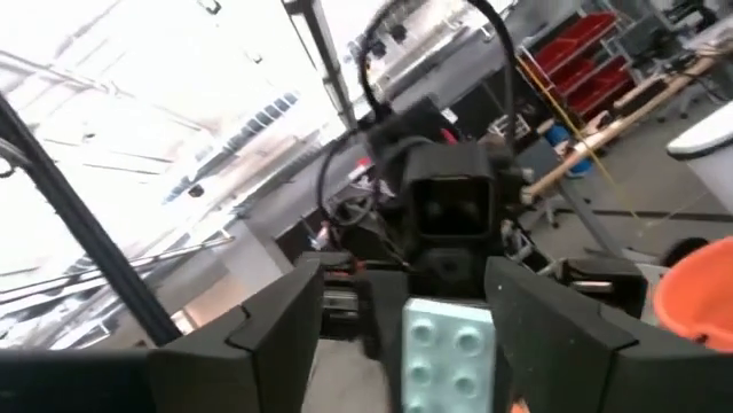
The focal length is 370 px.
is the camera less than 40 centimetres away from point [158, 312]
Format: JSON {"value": false}
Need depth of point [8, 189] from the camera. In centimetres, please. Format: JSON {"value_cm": 278}
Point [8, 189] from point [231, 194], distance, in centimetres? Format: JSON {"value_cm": 200}
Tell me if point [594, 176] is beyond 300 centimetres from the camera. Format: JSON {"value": true}
